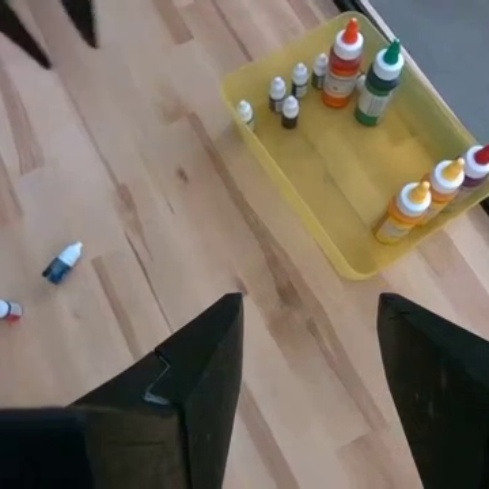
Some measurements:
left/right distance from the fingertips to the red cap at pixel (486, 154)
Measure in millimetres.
About 177 millimetres right, I think.
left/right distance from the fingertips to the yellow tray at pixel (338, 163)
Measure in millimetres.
About 60 millimetres right, I think.
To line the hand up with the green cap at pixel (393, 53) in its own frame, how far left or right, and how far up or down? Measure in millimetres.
It's 101 millimetres right and 75 millimetres up.
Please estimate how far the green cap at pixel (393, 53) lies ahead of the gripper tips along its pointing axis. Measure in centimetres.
Estimated 36.5 centimetres.
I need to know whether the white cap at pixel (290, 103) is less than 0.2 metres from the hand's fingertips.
No.
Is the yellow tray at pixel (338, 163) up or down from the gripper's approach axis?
You'd move down.
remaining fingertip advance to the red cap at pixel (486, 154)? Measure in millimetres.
Around 300 millimetres forward.
